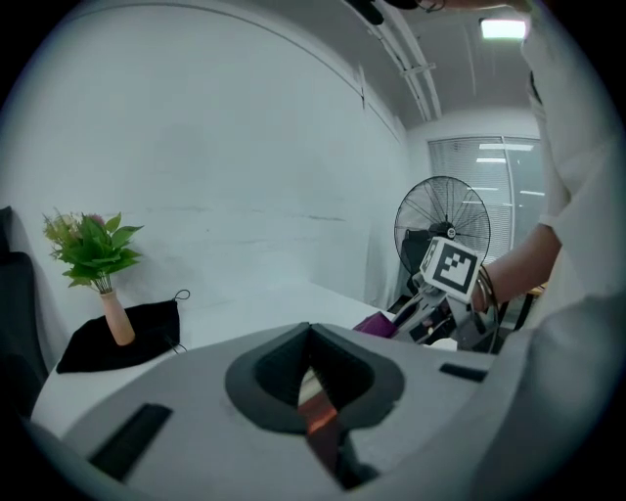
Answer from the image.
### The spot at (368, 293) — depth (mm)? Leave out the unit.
1181

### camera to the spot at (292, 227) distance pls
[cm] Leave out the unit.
60.5

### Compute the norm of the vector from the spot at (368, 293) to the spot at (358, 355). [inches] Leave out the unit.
48.9

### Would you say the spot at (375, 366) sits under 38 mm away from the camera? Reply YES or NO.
NO

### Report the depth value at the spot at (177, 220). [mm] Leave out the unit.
331

